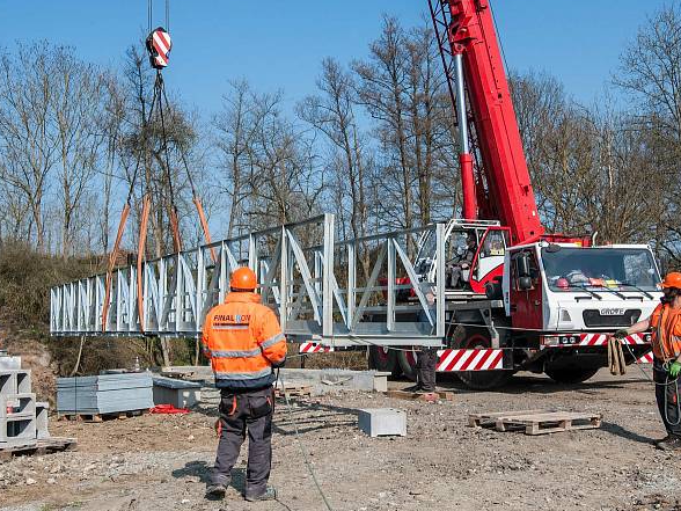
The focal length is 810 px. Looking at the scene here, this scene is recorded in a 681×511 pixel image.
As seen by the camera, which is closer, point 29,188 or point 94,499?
point 94,499

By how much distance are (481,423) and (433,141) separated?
69.6ft

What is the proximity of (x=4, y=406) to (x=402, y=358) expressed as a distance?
352 inches

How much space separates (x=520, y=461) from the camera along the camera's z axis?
24.3 feet

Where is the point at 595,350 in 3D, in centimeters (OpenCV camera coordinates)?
(395, 147, 1273)

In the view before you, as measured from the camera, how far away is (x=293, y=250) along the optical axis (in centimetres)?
949

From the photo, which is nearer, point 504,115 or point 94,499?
point 94,499

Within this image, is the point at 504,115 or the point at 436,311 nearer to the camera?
the point at 436,311

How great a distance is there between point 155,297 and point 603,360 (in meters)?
7.26

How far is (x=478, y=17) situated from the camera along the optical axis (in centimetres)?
1423

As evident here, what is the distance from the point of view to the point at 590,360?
13.1 metres

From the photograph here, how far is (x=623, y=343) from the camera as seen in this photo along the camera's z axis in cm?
1255

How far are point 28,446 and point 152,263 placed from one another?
4583mm

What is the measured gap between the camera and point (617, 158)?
29201 millimetres

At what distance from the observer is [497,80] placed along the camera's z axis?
14.3m

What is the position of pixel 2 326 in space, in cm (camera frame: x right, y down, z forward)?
(-1328, 278, 3182)

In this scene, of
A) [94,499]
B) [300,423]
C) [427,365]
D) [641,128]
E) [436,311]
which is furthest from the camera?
[641,128]

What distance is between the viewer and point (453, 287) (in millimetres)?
13933

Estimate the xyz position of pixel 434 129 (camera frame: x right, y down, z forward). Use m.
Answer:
(3.47, -4.64, 29.90)

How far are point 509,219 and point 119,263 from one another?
21455 millimetres

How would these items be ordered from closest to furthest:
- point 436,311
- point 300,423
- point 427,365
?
point 436,311, point 300,423, point 427,365

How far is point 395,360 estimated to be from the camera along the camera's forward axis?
1697 cm

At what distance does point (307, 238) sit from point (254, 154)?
5.35 metres
